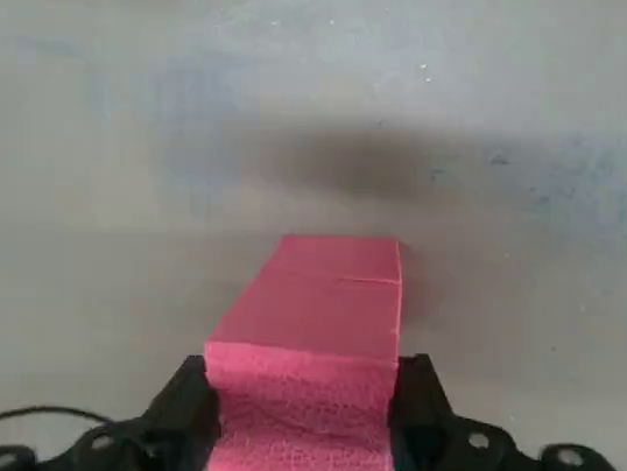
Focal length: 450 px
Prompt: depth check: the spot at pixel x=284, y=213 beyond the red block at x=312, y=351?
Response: Yes.

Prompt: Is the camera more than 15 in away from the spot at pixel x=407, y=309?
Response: No.

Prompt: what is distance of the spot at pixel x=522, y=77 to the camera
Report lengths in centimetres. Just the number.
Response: 21.2

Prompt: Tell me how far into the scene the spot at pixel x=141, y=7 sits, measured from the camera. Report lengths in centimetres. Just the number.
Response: 22.5

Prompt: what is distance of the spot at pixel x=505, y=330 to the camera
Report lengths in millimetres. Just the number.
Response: 251

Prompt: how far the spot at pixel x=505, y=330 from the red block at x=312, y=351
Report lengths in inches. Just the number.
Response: 6.9

